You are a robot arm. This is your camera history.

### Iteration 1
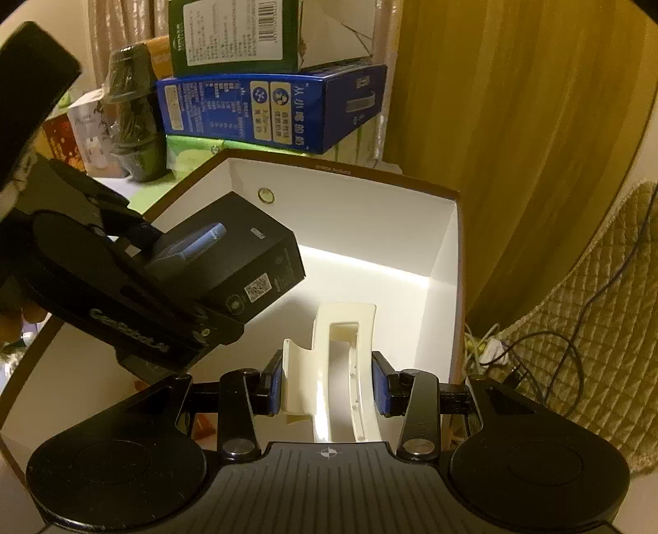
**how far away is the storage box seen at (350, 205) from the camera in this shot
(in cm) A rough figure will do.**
30


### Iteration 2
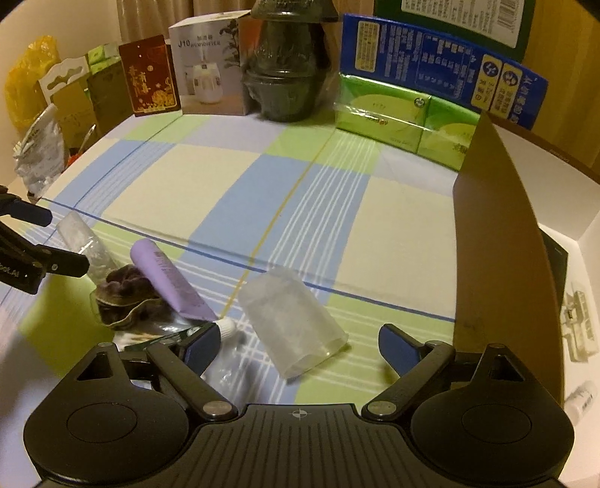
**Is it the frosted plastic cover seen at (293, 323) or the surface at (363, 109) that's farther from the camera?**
surface at (363, 109)

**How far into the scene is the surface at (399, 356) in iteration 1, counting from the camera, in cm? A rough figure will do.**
28


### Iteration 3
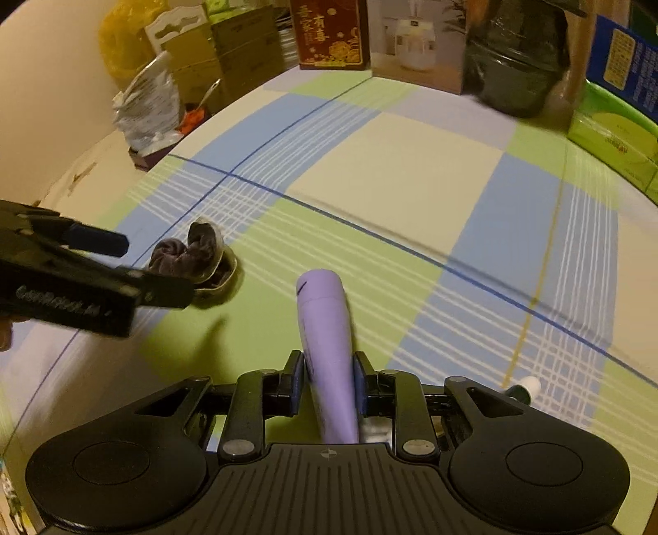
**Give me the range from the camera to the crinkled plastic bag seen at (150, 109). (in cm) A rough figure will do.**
78

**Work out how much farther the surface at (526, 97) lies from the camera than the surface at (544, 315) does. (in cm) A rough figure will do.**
9

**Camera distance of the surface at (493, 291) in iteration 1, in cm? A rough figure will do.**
69

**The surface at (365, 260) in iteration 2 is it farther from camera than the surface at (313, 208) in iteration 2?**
Nope.


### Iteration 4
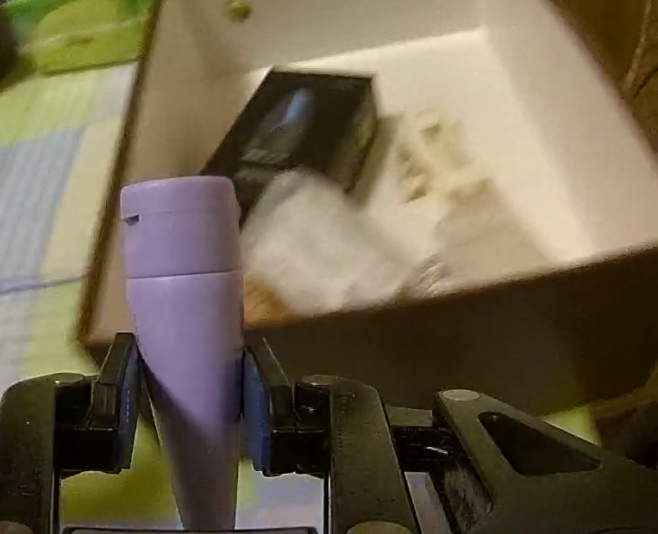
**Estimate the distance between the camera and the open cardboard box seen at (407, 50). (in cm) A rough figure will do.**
52

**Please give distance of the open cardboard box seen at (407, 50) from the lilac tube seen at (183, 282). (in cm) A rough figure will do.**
44

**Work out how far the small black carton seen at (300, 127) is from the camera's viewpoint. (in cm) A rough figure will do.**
40


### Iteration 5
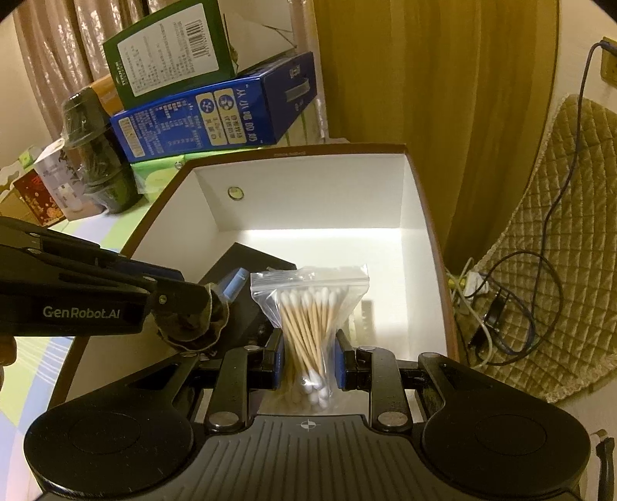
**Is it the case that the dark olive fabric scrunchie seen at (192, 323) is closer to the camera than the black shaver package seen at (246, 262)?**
Yep.

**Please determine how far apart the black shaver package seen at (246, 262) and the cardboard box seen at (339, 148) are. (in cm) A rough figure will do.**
15

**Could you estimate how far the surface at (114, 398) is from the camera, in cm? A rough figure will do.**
6

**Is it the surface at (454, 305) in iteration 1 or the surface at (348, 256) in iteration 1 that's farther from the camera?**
surface at (348, 256) in iteration 1

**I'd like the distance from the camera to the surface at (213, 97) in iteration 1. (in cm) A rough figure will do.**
32

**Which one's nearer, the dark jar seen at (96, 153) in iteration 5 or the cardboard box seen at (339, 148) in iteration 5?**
cardboard box

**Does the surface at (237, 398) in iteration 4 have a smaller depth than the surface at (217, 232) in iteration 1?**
Yep.

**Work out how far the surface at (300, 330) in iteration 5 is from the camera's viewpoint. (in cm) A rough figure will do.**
14

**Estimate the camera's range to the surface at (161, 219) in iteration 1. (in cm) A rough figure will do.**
24

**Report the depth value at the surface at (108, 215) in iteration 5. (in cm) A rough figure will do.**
49

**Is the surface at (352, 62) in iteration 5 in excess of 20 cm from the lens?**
Yep.

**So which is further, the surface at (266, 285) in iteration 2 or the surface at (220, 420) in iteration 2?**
surface at (266, 285) in iteration 2

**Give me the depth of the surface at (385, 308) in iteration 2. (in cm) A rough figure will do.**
22

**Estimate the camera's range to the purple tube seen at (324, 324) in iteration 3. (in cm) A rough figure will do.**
14

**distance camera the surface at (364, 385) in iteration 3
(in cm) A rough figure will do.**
10

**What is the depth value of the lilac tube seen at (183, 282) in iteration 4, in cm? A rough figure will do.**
13

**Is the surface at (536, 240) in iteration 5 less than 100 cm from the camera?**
Yep.

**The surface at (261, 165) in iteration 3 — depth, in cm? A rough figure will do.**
28

